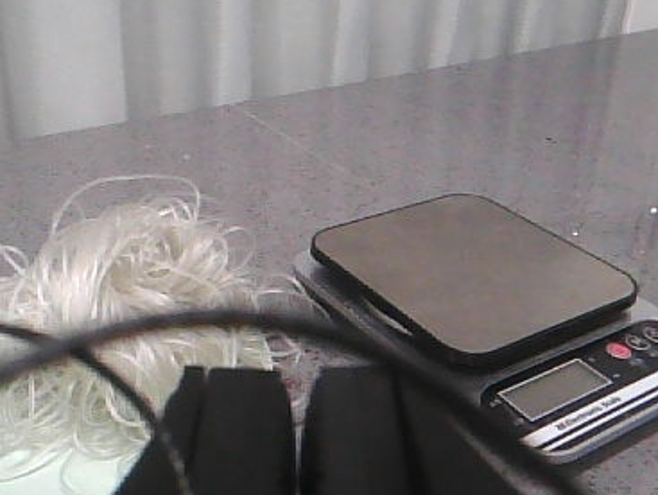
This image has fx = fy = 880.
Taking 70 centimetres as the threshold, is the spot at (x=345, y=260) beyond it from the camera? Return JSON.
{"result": false}
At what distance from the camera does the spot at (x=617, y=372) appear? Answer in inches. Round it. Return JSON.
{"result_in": 17}
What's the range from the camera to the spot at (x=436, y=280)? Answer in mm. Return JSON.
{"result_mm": 467}
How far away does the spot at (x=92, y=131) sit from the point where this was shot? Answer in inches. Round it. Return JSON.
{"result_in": 29}
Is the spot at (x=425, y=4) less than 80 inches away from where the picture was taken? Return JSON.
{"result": true}
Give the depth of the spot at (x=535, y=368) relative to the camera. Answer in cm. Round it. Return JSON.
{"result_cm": 43}
